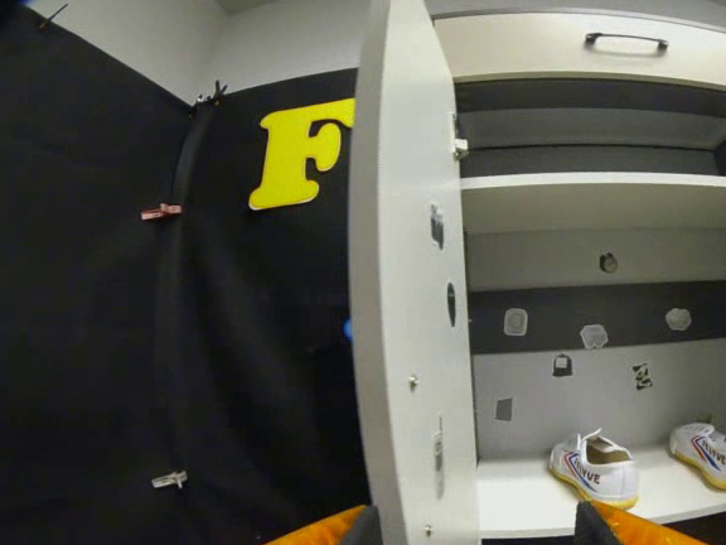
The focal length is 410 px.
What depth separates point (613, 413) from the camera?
1.771ft

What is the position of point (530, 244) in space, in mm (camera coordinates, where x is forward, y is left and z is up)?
(618, -270, 58)

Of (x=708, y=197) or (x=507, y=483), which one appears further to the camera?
(x=507, y=483)

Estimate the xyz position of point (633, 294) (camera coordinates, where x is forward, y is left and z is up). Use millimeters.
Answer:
(552, -438, -32)

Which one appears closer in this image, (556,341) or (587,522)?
(587,522)

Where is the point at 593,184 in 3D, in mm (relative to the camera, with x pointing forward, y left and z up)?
(392, -250, 121)

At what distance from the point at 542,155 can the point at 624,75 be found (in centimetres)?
27.1

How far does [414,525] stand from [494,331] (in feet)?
1.65

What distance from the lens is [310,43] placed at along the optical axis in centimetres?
105.9

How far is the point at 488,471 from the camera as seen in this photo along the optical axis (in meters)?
0.52

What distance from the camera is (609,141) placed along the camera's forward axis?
58.2 centimetres

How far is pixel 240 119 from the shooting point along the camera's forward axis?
3.339ft

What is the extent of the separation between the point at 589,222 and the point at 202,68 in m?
1.30

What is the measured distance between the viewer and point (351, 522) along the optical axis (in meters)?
0.12

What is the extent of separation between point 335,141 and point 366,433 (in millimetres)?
885

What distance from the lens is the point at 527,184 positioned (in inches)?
16.23

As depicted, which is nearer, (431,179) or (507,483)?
(431,179)

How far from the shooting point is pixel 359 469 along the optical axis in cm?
78.4

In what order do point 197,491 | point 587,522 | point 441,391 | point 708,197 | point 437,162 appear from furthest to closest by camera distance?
point 197,491, point 708,197, point 437,162, point 441,391, point 587,522

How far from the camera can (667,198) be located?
1.325ft

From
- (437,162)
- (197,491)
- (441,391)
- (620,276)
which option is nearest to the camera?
(441,391)

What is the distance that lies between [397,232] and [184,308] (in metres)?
0.85

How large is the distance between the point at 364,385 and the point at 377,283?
4.8 cm
